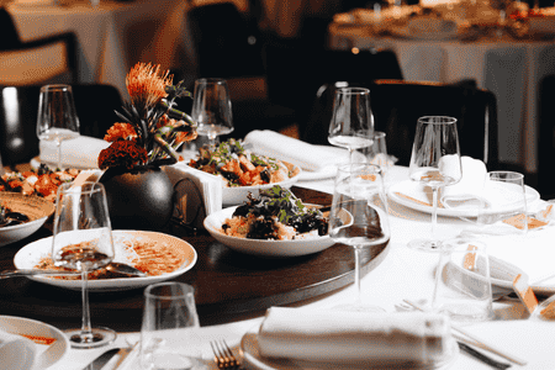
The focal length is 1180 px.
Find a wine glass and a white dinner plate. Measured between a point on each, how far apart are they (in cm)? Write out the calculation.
Wine glass: pixel (83, 248), depth ≈ 151.9 cm
White dinner plate: pixel (120, 255), depth ≈ 178.6 cm
Offset in the image plane ≈ 4.9 cm
Depth offset = 178.6 − 151.9 = 26.7 cm
Straight-line distance = √(offset in the image plane² + depth offset²) = √(4.9² + 26.7²) = 27.1 cm
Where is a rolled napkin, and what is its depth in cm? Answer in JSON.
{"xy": [354, 337], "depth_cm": 143.9}
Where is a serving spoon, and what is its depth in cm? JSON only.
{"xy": [109, 268], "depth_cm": 170.2}
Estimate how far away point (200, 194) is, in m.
1.97
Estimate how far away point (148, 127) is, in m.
1.97
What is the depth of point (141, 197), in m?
1.90
